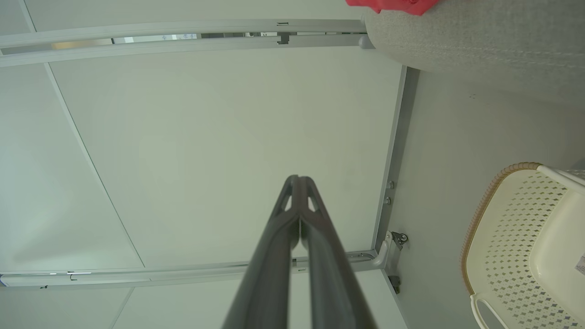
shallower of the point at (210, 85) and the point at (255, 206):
The point at (210, 85).
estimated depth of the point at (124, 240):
103.4 centimeters.
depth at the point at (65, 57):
68.5 centimeters.
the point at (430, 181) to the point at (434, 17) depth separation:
54.8 centimeters.
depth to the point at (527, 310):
37.4 centimeters.
